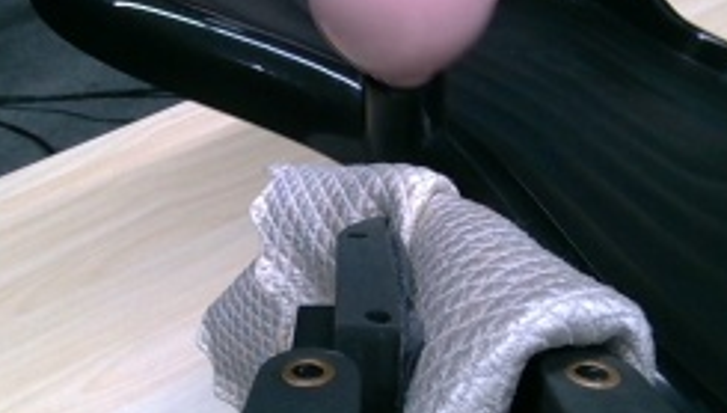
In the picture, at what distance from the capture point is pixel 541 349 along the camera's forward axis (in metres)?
0.078

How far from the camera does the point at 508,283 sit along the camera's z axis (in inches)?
3.30

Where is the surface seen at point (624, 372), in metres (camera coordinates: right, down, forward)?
(0.030, 0.019, 0.074)

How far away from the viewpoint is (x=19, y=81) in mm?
1475

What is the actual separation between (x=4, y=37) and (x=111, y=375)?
1532mm

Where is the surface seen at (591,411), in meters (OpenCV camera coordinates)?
(0.024, 0.022, 0.067)

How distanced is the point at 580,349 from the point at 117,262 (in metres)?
0.352

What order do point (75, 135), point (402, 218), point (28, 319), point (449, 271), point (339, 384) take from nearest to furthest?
1. point (339, 384)
2. point (449, 271)
3. point (402, 218)
4. point (28, 319)
5. point (75, 135)

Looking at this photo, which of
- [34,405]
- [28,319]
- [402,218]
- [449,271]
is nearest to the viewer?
[449,271]

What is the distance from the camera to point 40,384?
1.111ft

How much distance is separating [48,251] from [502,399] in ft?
1.248

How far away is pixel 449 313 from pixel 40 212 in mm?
393

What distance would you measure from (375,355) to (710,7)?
520 mm

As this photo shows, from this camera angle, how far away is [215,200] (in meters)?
0.409

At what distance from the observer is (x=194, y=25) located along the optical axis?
162 millimetres

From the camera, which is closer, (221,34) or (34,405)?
(221,34)

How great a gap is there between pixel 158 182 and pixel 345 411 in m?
0.381

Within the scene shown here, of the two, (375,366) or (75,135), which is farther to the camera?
(75,135)

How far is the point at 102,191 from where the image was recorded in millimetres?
420

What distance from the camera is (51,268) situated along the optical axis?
0.384m

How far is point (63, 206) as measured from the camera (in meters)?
0.414

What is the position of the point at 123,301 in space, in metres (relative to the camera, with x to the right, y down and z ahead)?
(-0.139, 0.055, 0.367)
